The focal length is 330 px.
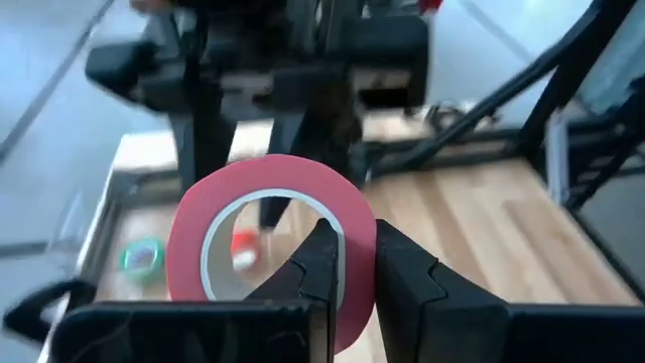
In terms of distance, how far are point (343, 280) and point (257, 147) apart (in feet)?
1.851

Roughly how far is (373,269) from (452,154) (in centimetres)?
57.9

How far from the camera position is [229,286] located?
102 mm

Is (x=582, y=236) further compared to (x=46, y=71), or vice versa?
(x=46, y=71)

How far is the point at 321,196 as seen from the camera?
0.301 ft

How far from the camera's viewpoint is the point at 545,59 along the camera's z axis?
18.54 inches

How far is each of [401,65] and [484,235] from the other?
1.436 feet

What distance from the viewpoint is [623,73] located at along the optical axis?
1.925m

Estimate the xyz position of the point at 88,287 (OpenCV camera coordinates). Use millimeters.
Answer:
(-318, 139, 434)

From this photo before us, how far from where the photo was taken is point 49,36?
2895mm

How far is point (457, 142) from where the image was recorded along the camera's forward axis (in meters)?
0.637

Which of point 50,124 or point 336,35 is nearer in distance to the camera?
point 336,35

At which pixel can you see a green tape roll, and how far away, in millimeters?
(141, 257), 458 millimeters

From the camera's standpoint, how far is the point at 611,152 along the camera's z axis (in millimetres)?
660

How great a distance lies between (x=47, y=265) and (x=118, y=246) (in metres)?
1.315

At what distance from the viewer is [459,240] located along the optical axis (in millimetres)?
500

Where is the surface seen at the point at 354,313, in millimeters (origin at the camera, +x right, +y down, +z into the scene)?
(8, 35, 90)

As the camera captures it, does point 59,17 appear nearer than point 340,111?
No

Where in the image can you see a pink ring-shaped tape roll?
(270, 237)
